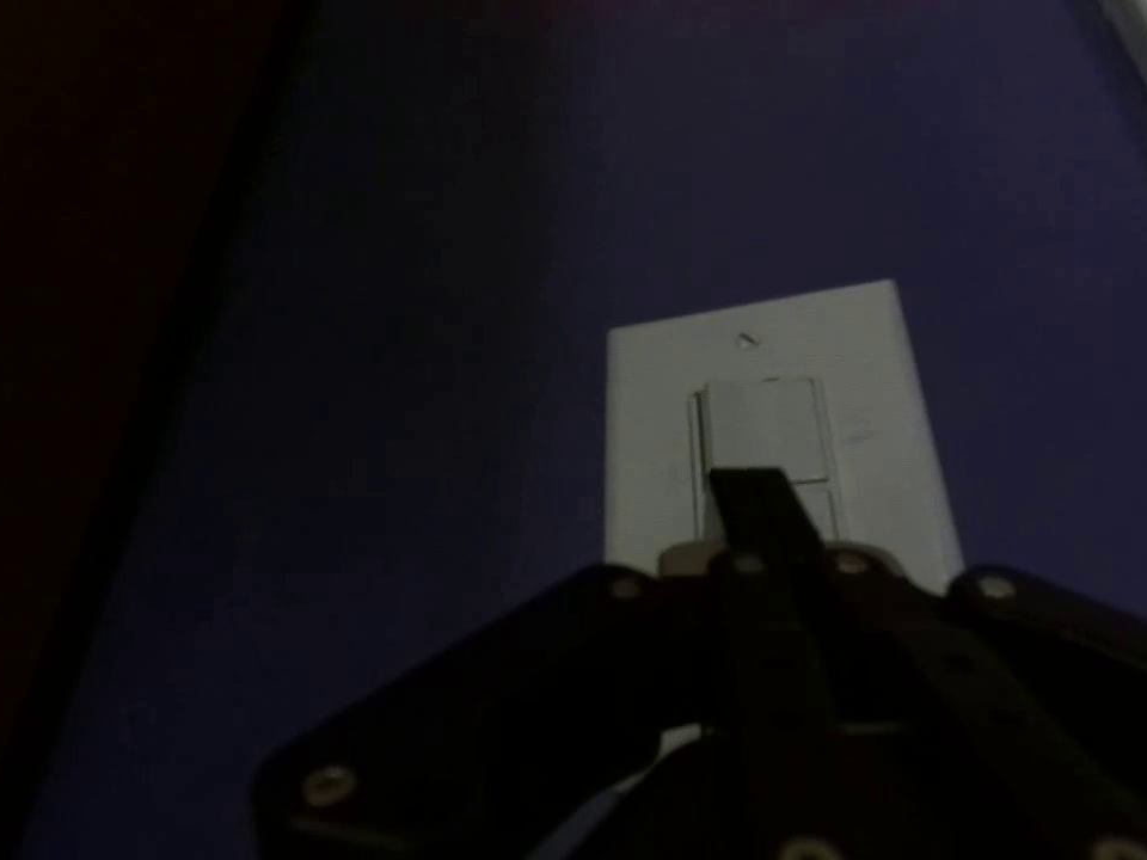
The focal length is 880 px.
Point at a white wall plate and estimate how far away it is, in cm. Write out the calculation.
Location: (771, 384)
Endpoints: (607, 435), (931, 435)
Size in pixels = 931 - 607 = 324 px
Real size ≈ 7.9 cm
Distance = focal length × real size / size in pixels = 880 × 7.9 / 324 = 21.5 cm
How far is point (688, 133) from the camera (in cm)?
28.4
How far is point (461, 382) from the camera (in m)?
0.258
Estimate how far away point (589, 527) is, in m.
0.220
